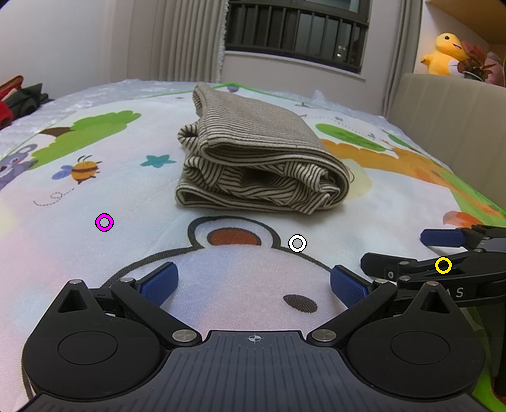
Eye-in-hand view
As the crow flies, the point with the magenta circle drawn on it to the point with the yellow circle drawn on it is twenty-five centimetres.
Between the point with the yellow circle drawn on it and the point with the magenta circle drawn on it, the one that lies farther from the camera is the point with the magenta circle drawn on it.
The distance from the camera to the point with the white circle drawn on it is eighteen centimetres.
